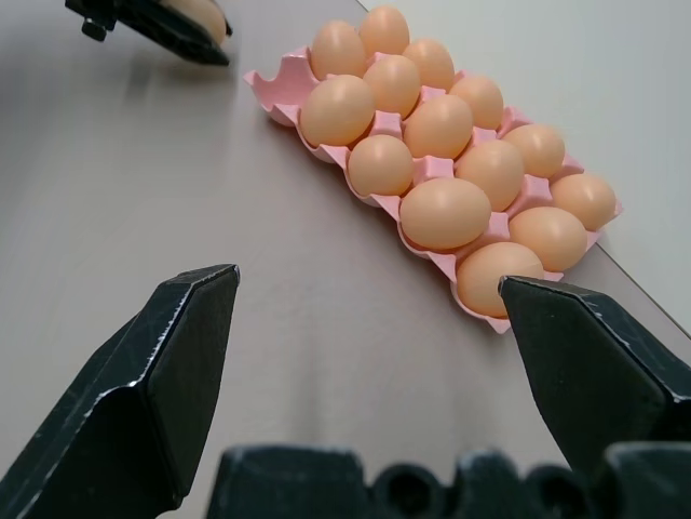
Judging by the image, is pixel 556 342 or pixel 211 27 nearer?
pixel 556 342

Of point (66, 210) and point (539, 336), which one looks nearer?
point (539, 336)

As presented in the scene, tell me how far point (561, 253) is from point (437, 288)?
0.071 m

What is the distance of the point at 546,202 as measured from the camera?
10.29 inches

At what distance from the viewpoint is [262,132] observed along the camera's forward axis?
301mm

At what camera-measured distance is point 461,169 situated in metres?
0.258

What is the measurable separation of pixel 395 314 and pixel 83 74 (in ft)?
0.906

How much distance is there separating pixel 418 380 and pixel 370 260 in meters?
0.076

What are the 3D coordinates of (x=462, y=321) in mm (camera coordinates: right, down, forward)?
(72, 37, 250)

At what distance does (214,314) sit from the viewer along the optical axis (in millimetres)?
84

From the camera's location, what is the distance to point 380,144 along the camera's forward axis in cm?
24.4

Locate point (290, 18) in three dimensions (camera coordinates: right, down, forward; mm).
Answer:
(-43, -211, 373)

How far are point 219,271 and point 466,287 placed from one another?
0.168 m

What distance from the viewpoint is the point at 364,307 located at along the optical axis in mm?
244

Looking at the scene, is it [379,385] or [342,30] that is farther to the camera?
[342,30]

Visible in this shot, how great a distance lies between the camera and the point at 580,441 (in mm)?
73

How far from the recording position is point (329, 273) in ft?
0.827
